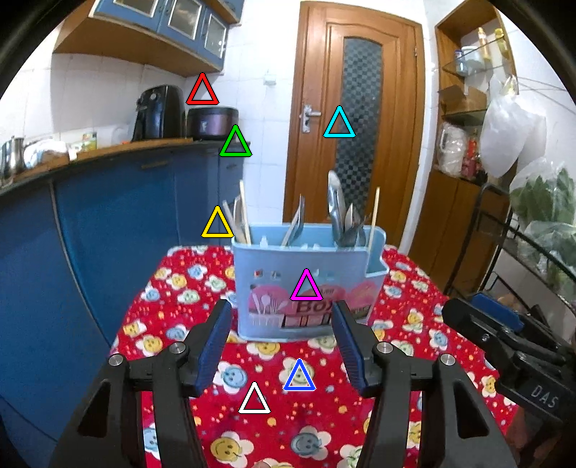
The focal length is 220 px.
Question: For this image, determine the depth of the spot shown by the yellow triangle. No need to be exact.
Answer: ~1167 mm

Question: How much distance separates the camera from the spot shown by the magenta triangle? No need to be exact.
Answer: ~236 mm

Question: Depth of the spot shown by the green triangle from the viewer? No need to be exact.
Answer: ~1352 mm

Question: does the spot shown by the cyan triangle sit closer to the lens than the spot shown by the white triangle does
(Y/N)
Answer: N

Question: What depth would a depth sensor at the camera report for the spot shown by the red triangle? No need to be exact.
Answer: ~1197 mm

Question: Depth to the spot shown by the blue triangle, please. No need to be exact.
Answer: ~219 mm

